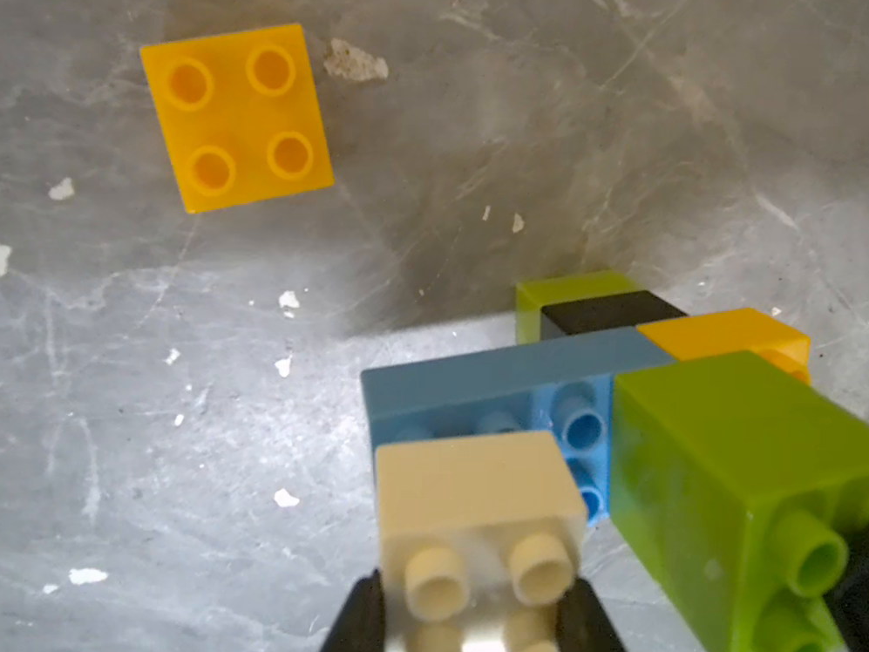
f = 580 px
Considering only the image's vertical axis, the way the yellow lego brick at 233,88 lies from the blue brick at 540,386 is up.
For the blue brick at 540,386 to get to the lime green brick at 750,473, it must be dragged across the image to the right.
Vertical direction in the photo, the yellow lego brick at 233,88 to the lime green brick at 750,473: down.
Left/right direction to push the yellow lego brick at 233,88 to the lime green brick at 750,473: right.
